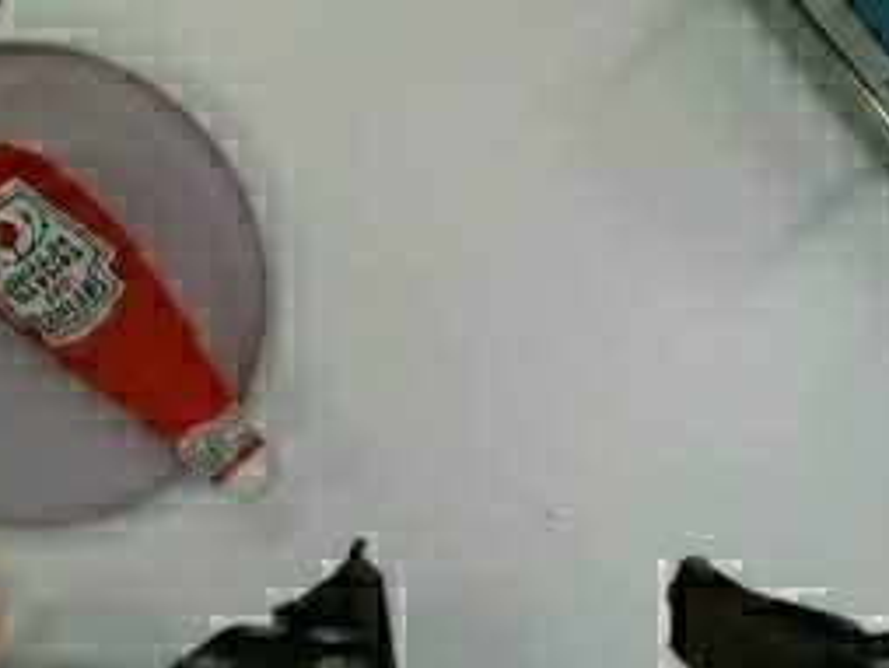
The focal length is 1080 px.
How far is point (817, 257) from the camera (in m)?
0.567
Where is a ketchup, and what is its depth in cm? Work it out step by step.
Position in the image: (26, 236)
Opposite edges: (66, 365), (155, 276)
Span in the image = sqrt((155 - 66)^2 + (365 - 276)^2) = 126 px
Real span: about 6.1 cm
Distance = focal length * real span / span in the image = 1080 * 6.1 / 126 = 52.3 cm
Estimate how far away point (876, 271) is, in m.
0.566
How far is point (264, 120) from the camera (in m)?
0.565
